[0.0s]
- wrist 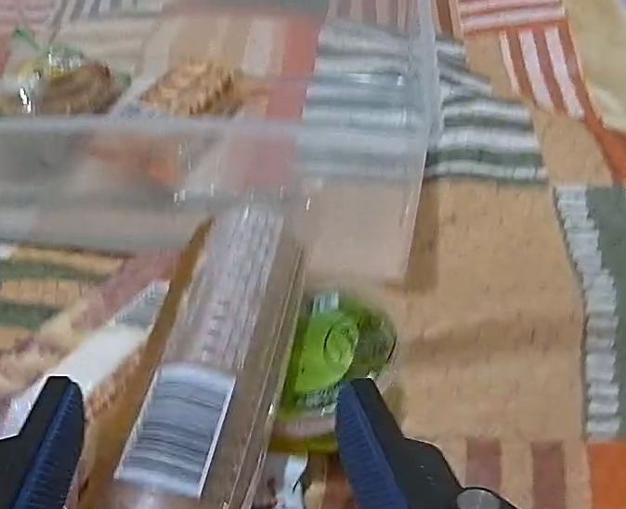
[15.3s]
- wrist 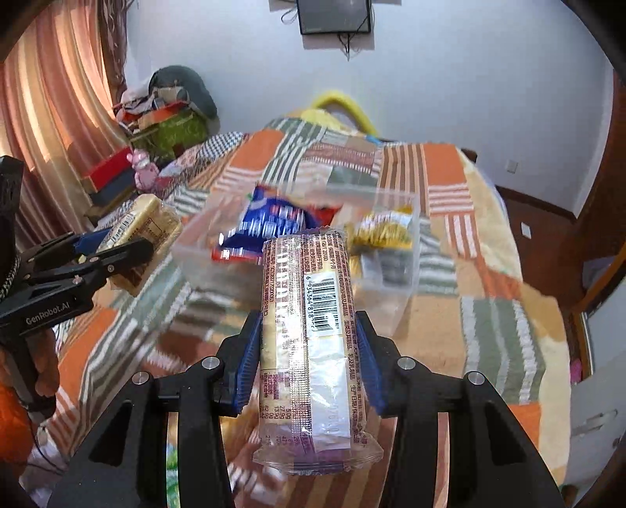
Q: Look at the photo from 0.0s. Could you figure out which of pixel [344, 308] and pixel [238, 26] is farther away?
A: pixel [238, 26]
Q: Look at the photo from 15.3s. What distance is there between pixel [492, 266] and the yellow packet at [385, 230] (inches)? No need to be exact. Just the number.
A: 10
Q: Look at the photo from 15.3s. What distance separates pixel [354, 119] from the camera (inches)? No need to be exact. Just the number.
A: 51
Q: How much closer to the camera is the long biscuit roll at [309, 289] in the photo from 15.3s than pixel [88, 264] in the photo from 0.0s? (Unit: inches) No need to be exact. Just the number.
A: 5
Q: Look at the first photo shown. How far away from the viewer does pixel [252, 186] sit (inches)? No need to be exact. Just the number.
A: 8
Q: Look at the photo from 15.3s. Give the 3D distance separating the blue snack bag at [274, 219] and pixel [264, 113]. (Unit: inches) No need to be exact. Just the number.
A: 62
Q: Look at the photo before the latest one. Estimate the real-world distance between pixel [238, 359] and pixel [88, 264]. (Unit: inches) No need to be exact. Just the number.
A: 5
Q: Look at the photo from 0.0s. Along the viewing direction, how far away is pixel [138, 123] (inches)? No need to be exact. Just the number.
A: 7
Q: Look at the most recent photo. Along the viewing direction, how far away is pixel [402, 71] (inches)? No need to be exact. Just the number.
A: 39
